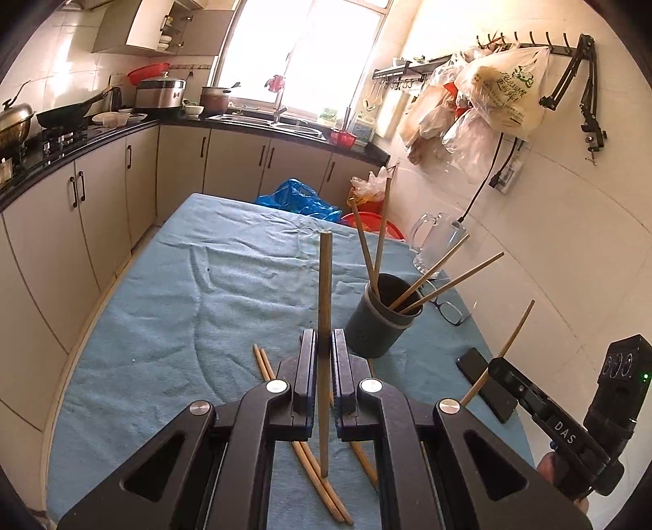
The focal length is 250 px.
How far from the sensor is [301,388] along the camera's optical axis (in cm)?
7.9

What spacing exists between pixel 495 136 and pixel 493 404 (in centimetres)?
75.1

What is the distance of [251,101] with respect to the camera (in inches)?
62.16

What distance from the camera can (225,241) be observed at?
0.451m

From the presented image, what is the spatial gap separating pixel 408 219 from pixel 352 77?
135.8 centimetres

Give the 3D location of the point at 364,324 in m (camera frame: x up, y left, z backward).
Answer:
(-0.070, -0.052, -0.323)

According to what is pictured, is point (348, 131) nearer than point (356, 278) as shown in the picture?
No

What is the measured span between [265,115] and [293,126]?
0.934 ft

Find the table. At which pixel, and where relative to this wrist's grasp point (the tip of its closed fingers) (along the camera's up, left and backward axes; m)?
(171,293), offset (0.004, 0.221, -0.184)

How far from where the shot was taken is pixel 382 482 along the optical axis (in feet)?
0.148

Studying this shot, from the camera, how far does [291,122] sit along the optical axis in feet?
5.258

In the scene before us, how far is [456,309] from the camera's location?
522 mm

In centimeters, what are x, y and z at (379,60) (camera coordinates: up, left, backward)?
(161.6, -42.3, -138.0)

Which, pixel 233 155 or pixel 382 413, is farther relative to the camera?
pixel 233 155

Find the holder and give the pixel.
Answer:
(381, 322)

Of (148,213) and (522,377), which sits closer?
(522,377)

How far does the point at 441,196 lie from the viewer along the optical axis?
35.15 inches

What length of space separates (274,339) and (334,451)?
16.6 cm

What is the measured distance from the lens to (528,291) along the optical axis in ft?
1.589
